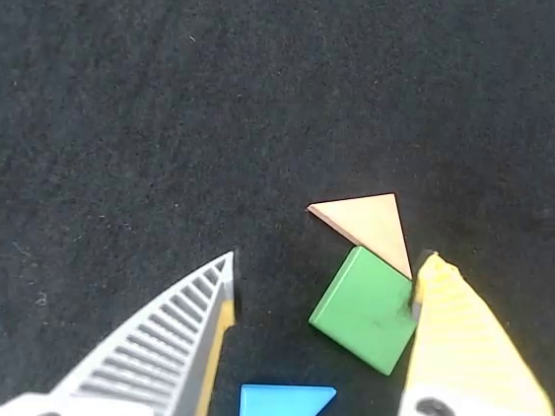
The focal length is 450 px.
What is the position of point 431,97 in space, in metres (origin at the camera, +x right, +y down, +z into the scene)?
(0.066, -0.048, 0.195)

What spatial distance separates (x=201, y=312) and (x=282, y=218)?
0.078 m

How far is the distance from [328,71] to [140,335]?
136mm

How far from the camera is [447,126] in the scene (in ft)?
0.638

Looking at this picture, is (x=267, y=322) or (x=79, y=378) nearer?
(x=79, y=378)

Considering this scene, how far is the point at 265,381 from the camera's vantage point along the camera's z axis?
0.166m

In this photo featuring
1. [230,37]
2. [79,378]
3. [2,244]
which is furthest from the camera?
[230,37]

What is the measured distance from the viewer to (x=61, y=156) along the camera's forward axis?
16.5 cm

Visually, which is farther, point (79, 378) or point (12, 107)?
point (12, 107)

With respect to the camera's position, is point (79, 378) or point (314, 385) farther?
point (314, 385)

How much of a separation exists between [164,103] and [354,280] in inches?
3.94

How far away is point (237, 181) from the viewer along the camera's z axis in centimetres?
17.5

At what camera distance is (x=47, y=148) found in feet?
0.541

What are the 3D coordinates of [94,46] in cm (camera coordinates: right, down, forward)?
(-7.2, -6.3, 17.3)

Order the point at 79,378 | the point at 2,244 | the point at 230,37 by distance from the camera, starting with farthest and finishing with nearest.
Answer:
the point at 230,37, the point at 2,244, the point at 79,378

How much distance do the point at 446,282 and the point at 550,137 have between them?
0.401 feet

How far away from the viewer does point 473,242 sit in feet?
0.619

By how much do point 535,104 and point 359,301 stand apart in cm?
12.3

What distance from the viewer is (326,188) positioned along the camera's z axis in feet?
0.594

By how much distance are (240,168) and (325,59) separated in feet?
0.197

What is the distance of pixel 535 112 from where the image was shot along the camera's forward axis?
7.99 inches

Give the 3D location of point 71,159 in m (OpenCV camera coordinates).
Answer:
(-0.077, -0.018, 0.166)

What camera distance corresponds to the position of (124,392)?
8.1 cm
